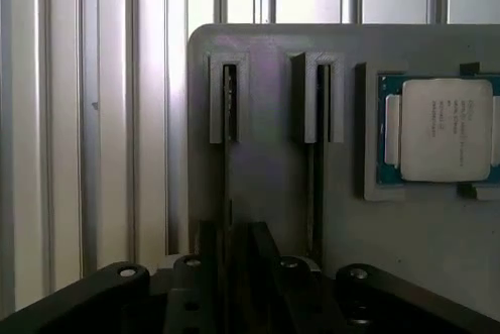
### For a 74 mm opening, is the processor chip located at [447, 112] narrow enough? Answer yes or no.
yes

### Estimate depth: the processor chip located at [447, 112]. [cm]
It's 16.0 cm away.

